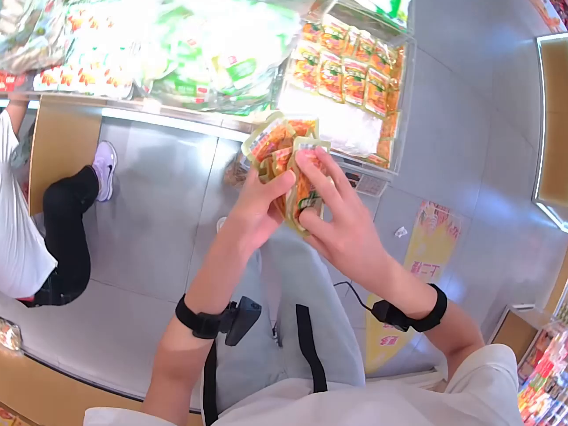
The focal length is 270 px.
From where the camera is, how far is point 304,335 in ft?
1.690

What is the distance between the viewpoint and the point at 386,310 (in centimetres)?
33.5

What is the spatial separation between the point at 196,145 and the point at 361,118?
792mm

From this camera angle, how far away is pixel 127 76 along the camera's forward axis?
0.378 m

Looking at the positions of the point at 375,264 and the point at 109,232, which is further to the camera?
the point at 109,232

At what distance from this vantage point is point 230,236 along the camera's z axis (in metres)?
0.293

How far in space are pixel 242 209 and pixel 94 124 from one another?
98.0 cm

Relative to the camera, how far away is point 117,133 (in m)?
0.959

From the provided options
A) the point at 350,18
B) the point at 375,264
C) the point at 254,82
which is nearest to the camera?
the point at 375,264

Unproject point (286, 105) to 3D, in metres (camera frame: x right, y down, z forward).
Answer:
(0.008, -0.199, 0.475)

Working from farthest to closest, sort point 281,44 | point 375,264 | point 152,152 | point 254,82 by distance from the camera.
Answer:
point 152,152
point 254,82
point 281,44
point 375,264

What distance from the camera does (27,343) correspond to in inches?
42.65

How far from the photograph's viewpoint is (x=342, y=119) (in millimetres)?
528

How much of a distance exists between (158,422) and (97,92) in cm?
53.2

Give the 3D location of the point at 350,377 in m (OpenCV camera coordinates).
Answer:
(0.133, 0.302, 0.423)

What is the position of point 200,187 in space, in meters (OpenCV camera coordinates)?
(-0.361, -0.113, 1.137)

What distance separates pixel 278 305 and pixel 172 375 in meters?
0.486

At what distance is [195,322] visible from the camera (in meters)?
0.288

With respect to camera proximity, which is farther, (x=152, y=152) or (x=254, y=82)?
(x=152, y=152)

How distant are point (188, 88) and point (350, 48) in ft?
1.117

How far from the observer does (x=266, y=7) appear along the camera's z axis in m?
0.314

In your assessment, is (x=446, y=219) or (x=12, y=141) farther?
(x=446, y=219)

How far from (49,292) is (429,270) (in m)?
1.980
